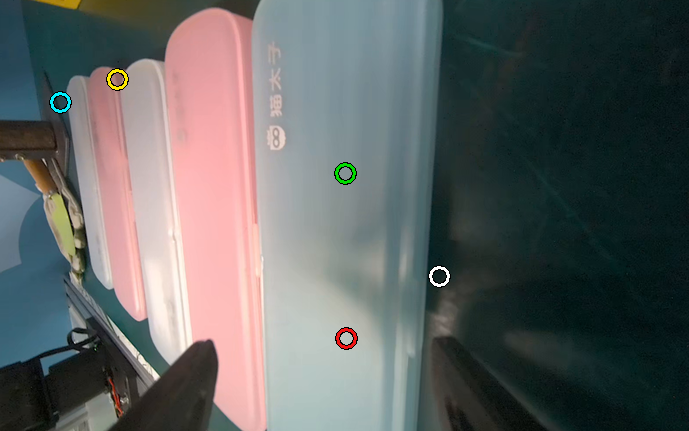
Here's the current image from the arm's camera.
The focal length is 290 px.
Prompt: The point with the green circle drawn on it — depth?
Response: about 0.099 m

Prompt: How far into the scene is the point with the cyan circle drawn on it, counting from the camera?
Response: about 0.374 m

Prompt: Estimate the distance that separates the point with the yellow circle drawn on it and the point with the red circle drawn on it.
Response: about 0.251 m

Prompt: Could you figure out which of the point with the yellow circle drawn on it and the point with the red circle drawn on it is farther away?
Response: the point with the yellow circle drawn on it

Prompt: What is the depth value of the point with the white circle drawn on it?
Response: about 0.110 m

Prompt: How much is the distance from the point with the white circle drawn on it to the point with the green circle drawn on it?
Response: about 0.048 m

